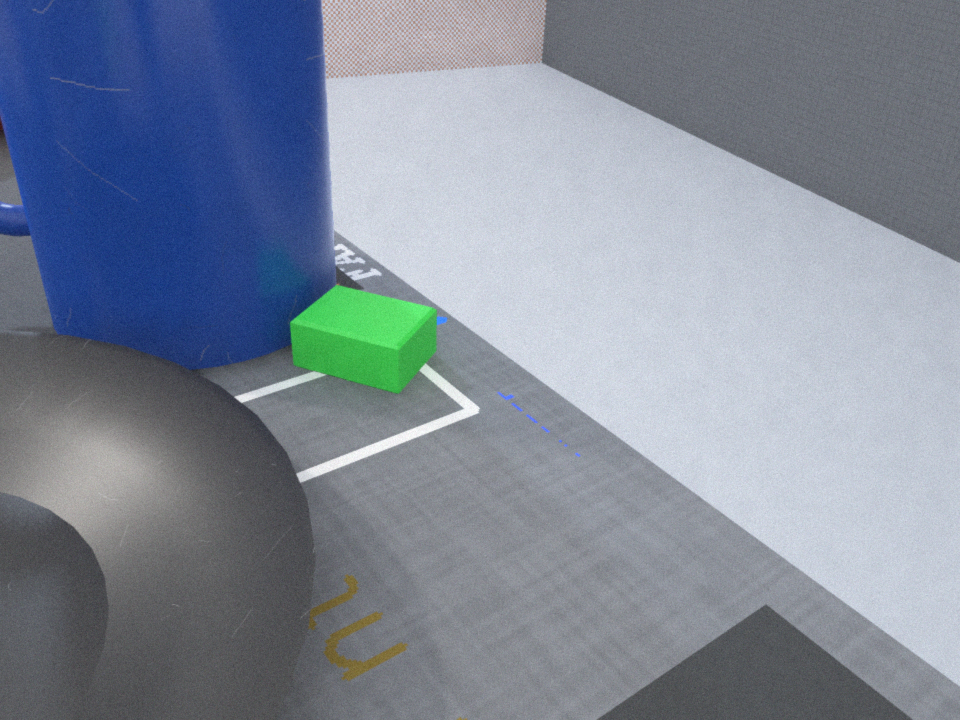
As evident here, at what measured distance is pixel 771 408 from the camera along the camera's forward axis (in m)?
1.73

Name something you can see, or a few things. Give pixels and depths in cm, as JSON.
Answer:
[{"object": "block", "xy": [364, 338], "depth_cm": 24.1}]

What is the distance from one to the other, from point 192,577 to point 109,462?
0.152 ft

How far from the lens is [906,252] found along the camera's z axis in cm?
241.1

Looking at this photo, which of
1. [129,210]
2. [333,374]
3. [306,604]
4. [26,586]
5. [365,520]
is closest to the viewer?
[306,604]

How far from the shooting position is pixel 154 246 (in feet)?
0.75

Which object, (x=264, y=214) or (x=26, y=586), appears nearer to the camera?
(x=26, y=586)

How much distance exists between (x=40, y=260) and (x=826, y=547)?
4.517 ft

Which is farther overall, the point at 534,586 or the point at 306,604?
the point at 534,586

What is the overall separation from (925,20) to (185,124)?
2602mm

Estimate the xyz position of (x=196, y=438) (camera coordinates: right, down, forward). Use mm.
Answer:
(-65, 18, 197)

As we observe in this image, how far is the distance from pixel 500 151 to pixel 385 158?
408mm

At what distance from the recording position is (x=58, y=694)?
15.4cm

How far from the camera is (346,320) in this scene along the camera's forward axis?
24.8 centimetres

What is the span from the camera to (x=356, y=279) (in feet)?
1.00

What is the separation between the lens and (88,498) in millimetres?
194

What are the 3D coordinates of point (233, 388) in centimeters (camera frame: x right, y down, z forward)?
(-7.0, 0.8, 24.5)

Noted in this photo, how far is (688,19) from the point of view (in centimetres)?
315.4
